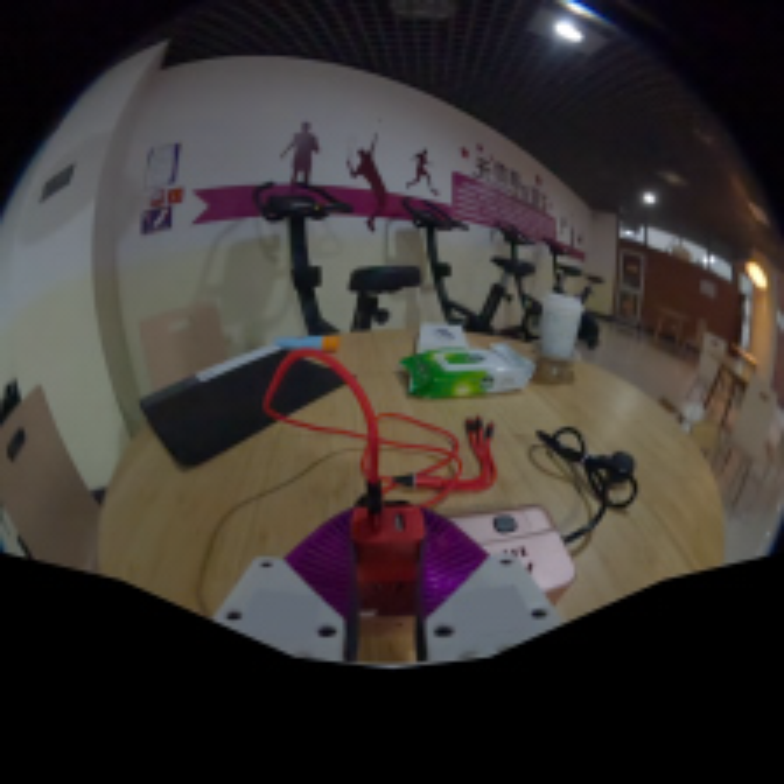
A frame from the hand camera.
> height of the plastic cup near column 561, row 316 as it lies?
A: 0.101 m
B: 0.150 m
B
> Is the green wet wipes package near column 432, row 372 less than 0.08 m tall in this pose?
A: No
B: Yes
B
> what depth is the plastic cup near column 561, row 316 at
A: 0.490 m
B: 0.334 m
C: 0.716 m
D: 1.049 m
A
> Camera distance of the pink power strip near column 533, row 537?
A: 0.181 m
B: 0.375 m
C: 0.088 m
A
